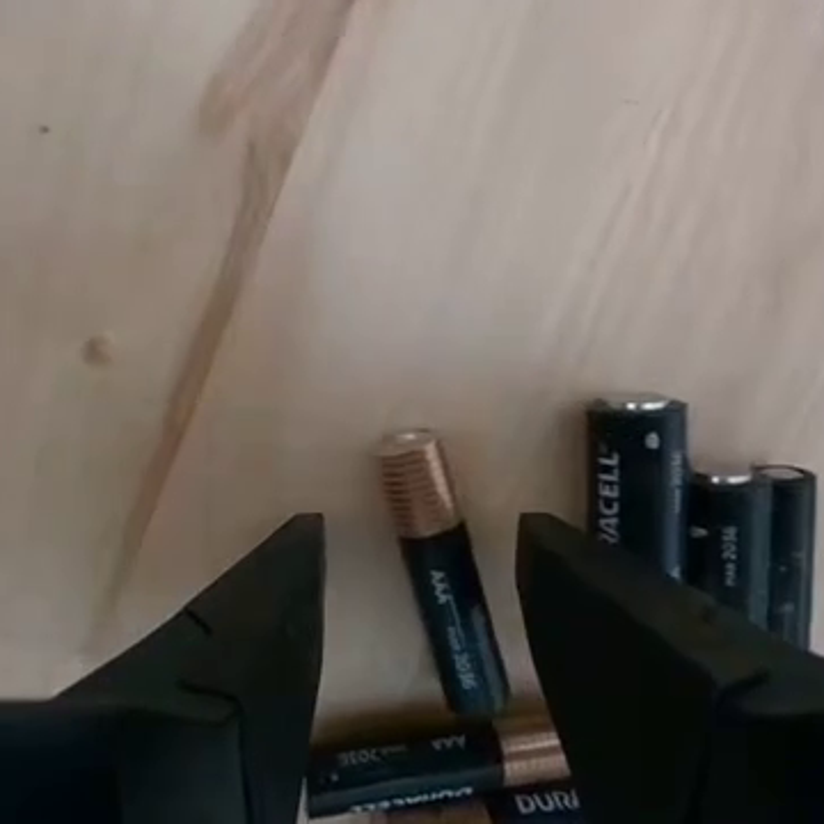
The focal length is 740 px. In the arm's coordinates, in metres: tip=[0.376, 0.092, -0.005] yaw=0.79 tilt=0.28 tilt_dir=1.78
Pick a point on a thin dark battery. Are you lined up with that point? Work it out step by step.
Thin dark battery: at (442, 580)
Going straight down, the gripper lands at: (421, 543)
Error right in the picture ~ 0.001 m
Error up in the picture ~ -0.004 m
Picture right, in the arm's axes = (cos(yaw), sin(yaw)) = (cos(0.79), sin(0.79)) = (0.704, 0.710)
Picture up, in the arm's axes = (-sin(yaw), cos(yaw)) = (-0.710, 0.704)
Move = error right * picture right + error up * picture up = 0.001 * (0.704, 0.710) + (-0.004) * (-0.710, 0.704) = (0.004, -0.002) m
Target = tip + move = (0.376, 0.092) + (0.004, -0.002) = (0.380, 0.090) m
Length of the move = sqrt(0.004**2 + (-0.002)**2) = 0.004 m
Lined up (within 0.02 m)? 0.004 < 0.02, so yes
